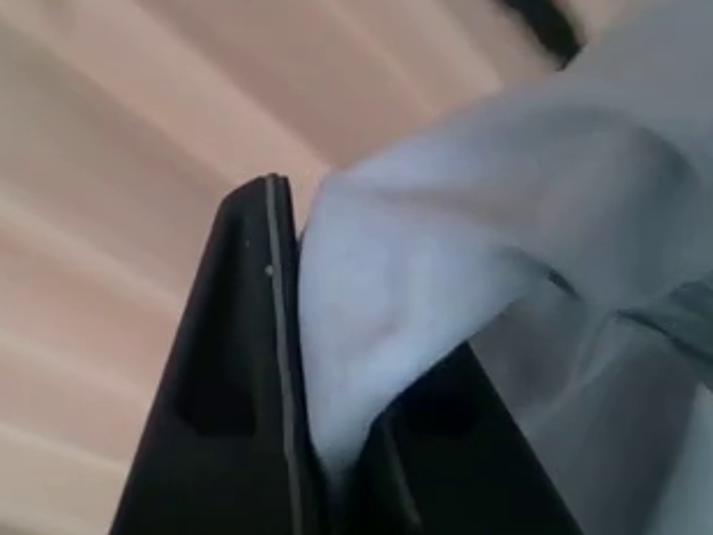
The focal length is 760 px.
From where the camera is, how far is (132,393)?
0.93 metres

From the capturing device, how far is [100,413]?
939mm

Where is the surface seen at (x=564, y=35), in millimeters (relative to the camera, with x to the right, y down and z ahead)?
(120, -137, 459)

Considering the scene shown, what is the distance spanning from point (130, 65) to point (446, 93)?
0.31 m

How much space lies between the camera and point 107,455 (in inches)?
38.90

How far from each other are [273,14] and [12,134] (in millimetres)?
255

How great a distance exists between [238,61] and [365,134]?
0.17 meters

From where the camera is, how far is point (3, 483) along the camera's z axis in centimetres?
94.3

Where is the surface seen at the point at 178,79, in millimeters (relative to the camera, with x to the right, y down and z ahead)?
(-150, -158, 614)

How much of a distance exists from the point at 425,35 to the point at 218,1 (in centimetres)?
18.6

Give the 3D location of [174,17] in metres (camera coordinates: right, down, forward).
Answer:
(-0.143, -0.196, 0.568)

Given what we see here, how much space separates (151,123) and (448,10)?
0.929 ft

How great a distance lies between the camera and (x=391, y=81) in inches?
28.69

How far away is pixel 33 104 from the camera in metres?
0.62

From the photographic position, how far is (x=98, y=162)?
0.69 metres

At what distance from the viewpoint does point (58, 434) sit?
3.060ft

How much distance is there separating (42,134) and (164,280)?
9.25 inches

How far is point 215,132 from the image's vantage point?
0.68m
